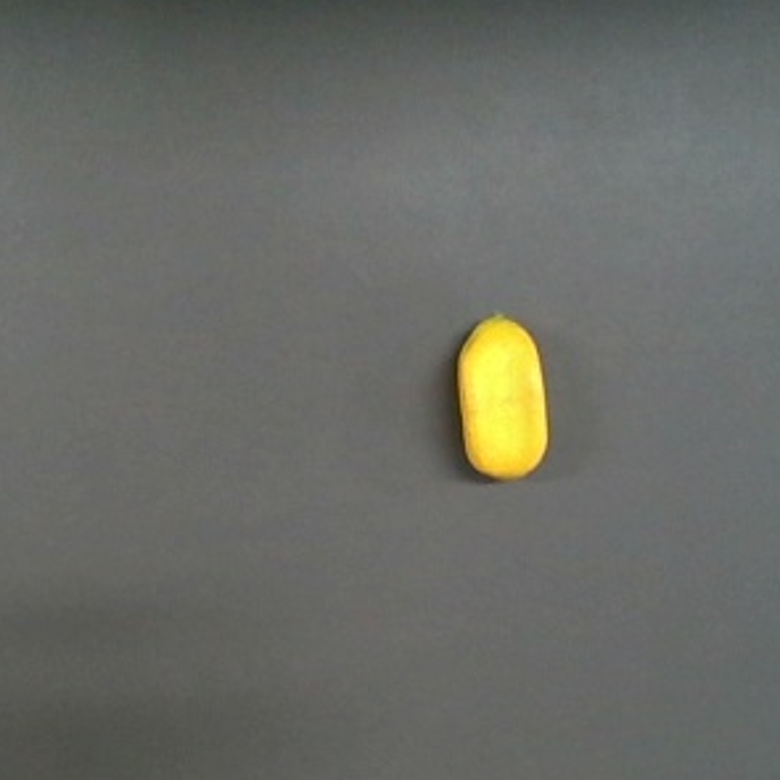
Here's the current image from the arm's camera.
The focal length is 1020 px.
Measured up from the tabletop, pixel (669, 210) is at 0.0 in.
